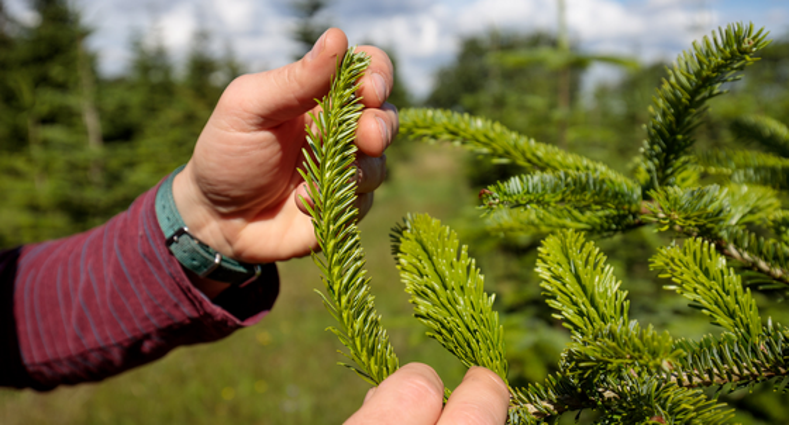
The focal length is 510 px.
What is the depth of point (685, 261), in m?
0.128
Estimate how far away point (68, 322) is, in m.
0.258
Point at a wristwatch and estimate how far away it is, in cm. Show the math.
Position in the image: (195, 246)
Edges: (157, 192), (238, 284)
Apparent span = sqrt((238 - 157)**2 + (284 - 192)**2) = 123 px
Real span ~ 5.8 cm
Distance = focal length * real span / apparent span = 510 * 5.8 / 123 = 24.0 cm
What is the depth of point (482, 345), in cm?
13.4
